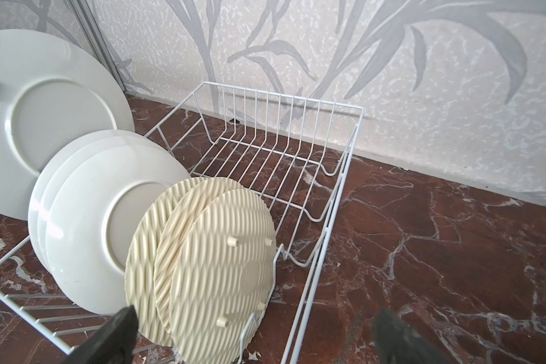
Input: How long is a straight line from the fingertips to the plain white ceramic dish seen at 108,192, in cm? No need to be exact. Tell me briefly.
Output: The plain white ceramic dish seen at 108,192 lies roughly 24 centimetres from the fingertips.
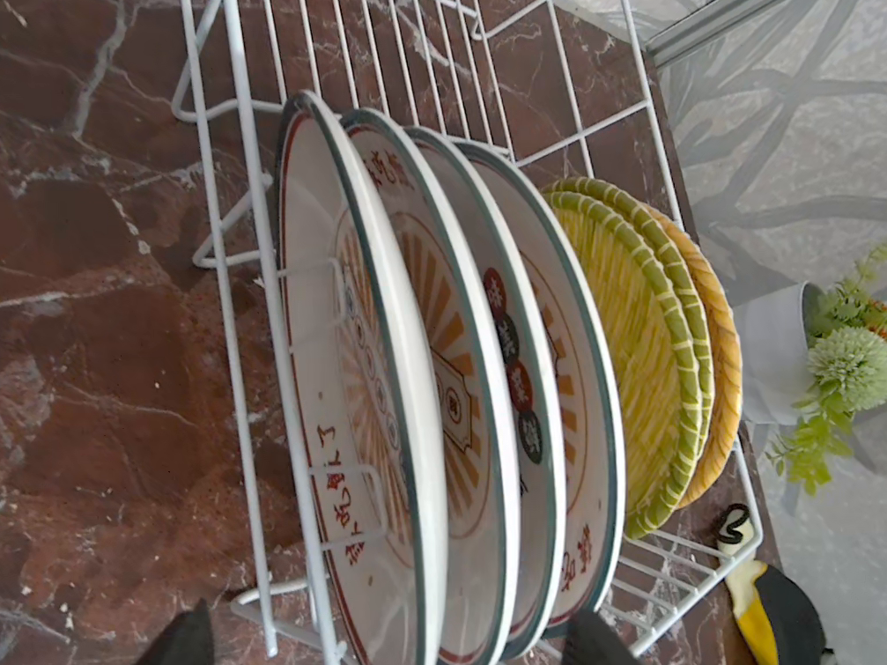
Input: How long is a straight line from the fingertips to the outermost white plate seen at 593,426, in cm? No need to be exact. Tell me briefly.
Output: The outermost white plate seen at 593,426 lies roughly 10 centimetres from the fingertips.
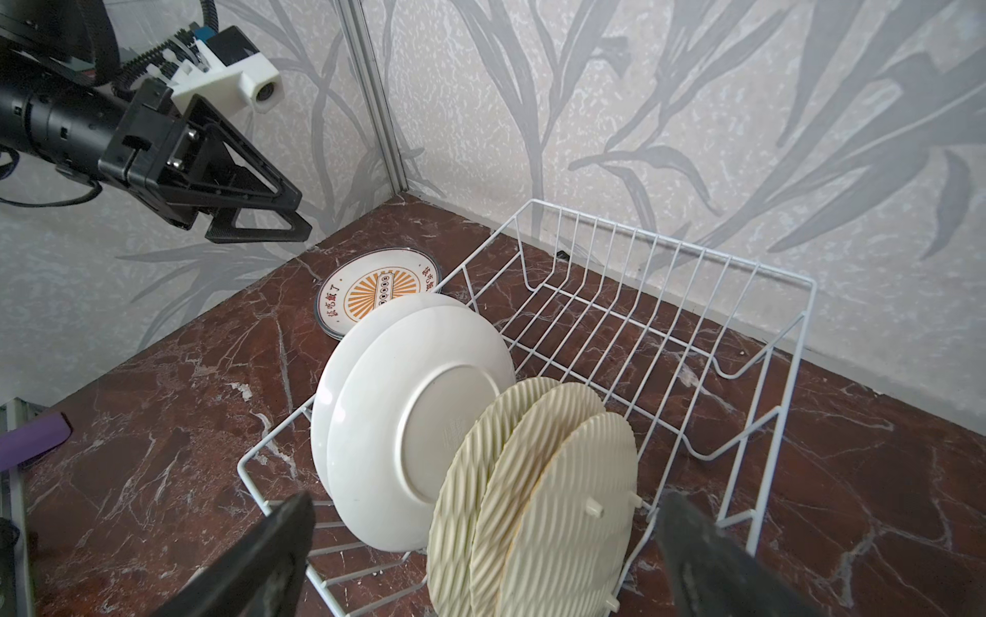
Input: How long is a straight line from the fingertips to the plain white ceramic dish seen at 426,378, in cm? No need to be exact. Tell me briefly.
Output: The plain white ceramic dish seen at 426,378 lies roughly 18 centimetres from the fingertips.
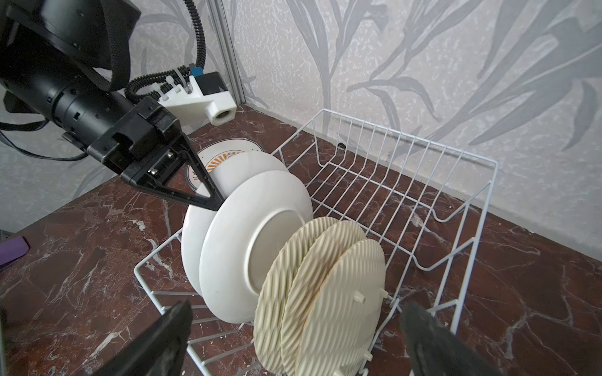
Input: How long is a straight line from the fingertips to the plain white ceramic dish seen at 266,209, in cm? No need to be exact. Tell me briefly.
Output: The plain white ceramic dish seen at 266,209 lies roughly 17 centimetres from the fingertips.
